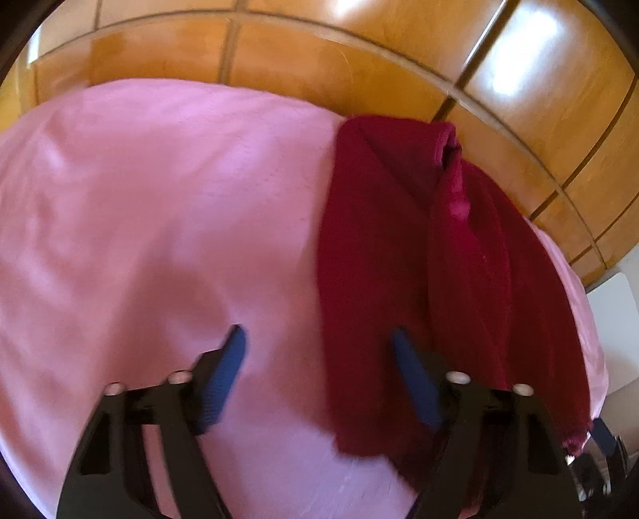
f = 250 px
Question: What's the range from the camera to the point at (x=450, y=408)? Answer in cm. Digits only.
Answer: 6.5

Question: How far off is the point at (x=358, y=67) from whoever took this picture? Answer in cm. Digits only.
Answer: 33.2

Question: Distance of the point at (x=349, y=189) from the lens? Answer in cm. Digits only.
Answer: 22.3

Question: Kindly provide the distance between the point at (x=258, y=325) and the point at (x=236, y=192). Answer in cm. Digits only.
Answer: 12.2

Question: So is the point at (x=433, y=420) further from the camera than 11 cm, would you say?
Answer: no

Question: Please identify which of the point at (x=236, y=192) and the point at (x=258, y=325) is nearest the camera.
Answer: point at (x=258, y=325)

Question: How far is the point at (x=450, y=408) from the point at (x=187, y=94)? Answer in cm. Digits only.
Answer: 45.0

